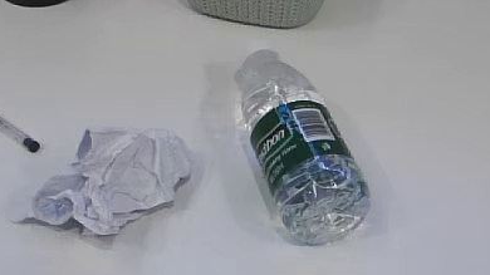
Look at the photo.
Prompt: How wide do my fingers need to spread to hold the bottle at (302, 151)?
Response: About 6.1 cm

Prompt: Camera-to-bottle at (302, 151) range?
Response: About 39.5 cm

